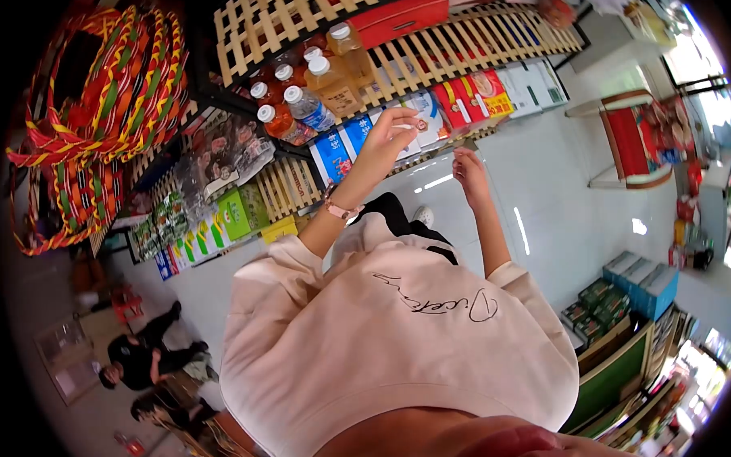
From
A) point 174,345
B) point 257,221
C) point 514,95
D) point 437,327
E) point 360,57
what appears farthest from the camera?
point 174,345

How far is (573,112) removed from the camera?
1.110m

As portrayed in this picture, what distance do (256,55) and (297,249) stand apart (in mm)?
397

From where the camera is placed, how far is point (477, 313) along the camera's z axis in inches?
10.23

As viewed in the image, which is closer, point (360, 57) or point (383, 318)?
point (383, 318)

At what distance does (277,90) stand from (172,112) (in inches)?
10.58

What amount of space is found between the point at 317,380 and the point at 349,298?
104mm

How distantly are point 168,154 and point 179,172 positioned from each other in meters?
0.110

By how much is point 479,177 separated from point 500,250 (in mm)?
150

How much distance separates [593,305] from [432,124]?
5.834 feet

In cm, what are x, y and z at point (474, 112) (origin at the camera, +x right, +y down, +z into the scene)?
(33.7, -36.4, 65.7)

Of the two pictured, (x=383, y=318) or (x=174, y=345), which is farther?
(x=174, y=345)

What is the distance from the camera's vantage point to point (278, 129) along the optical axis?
0.556 m

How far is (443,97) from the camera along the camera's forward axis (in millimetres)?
666

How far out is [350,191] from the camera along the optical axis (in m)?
0.322

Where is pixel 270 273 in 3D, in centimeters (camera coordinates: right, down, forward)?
(-13.7, 6.4, 33.4)

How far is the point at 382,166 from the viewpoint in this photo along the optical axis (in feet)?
0.990

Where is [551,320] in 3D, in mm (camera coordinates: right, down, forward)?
(270, 135, 266)

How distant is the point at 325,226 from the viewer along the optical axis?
36.8cm

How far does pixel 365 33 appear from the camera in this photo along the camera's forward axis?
0.614 meters

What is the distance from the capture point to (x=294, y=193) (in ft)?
3.574

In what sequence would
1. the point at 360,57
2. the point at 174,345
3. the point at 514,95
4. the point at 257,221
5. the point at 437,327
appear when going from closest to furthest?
the point at 437,327, the point at 360,57, the point at 514,95, the point at 257,221, the point at 174,345
